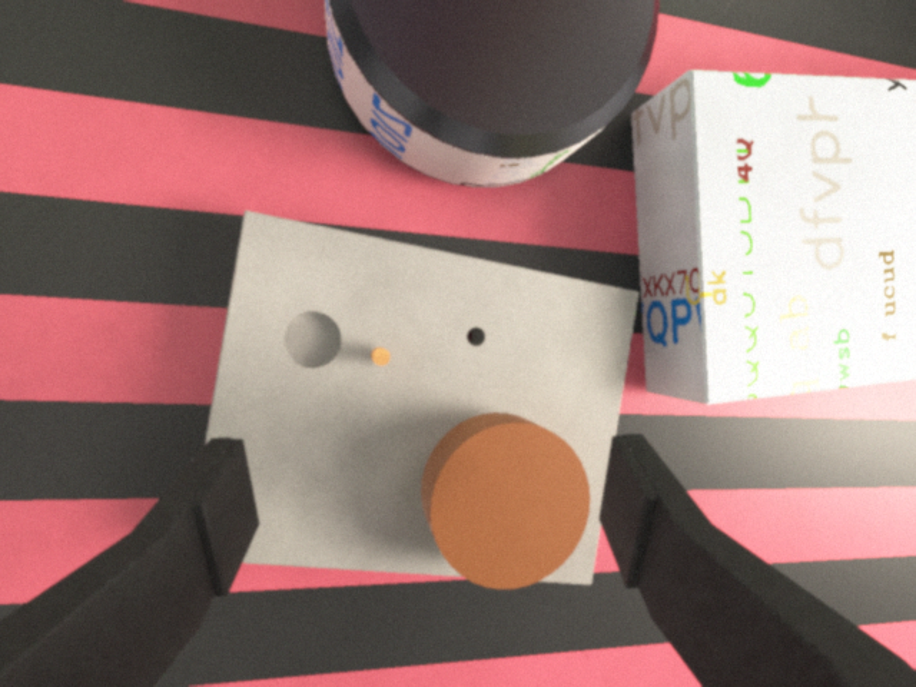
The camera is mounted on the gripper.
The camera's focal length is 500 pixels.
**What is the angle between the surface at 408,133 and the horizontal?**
Approx. 90 degrees

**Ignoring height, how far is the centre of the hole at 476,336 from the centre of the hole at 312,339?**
Approx. 1.7 inches

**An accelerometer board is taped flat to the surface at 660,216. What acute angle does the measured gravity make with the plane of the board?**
Approx. 0 degrees

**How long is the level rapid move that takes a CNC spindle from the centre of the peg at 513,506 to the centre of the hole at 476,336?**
Approx. 1.7 inches

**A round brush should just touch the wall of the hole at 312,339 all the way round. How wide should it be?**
Approx. 0.6 inches

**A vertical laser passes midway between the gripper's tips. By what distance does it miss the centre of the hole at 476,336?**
Approx. 1.3 inches

